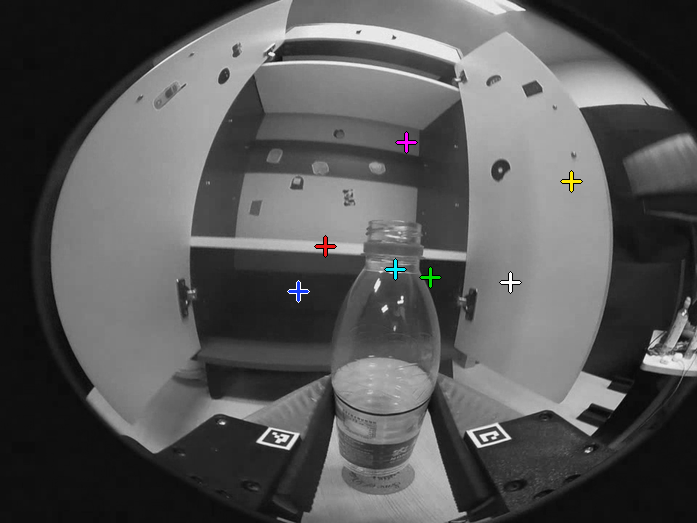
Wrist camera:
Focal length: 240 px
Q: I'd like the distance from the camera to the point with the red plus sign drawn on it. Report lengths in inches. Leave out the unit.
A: 12.9
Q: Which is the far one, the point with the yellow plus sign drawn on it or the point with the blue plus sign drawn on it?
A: point with the blue plus sign drawn on it
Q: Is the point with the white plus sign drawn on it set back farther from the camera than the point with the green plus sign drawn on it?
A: No
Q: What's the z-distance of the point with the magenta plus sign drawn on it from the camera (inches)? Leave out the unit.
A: 23.9
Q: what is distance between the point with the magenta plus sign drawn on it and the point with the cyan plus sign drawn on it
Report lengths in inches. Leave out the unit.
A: 26.5
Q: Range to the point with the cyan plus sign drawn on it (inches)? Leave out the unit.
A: 4.0
